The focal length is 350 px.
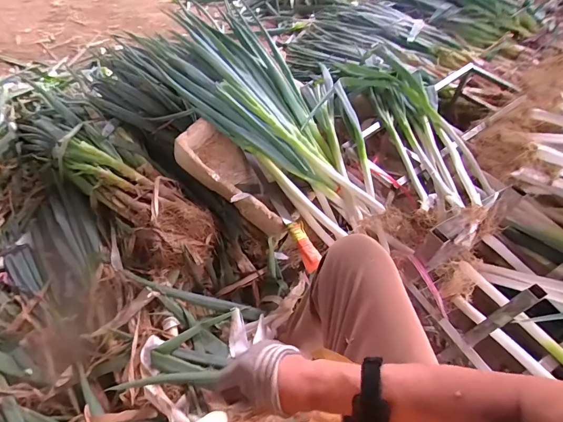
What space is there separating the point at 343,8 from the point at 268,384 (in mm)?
1465

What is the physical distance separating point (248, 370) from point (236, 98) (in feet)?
2.251

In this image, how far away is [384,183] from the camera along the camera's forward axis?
0.863m

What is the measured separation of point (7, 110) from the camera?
1187mm

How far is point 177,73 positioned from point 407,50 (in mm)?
815

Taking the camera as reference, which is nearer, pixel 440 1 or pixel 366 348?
pixel 366 348

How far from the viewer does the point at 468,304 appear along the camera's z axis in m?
0.725

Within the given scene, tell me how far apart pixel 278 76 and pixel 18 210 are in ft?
2.931

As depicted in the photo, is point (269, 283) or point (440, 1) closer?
point (269, 283)

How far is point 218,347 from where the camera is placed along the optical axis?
0.817 meters

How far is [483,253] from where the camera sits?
2.802ft

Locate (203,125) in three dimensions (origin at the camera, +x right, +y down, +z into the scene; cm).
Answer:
(-20.6, -22.7, 91.9)

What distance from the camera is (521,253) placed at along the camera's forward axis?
31.60 inches

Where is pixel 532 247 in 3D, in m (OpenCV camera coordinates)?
(0.575, 0.084, 0.795)

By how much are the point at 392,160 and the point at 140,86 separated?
81.9 cm

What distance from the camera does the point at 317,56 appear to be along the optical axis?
1272 mm

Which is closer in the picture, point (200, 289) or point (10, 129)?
point (200, 289)

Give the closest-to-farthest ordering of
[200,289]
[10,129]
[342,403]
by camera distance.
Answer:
[342,403]
[200,289]
[10,129]

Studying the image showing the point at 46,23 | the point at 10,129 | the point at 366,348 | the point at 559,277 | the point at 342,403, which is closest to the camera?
the point at 342,403

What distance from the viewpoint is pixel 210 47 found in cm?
95.1

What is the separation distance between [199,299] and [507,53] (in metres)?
1.152

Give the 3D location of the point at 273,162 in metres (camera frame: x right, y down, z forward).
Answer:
(-0.022, -0.124, 0.884)

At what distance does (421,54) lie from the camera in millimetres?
1201
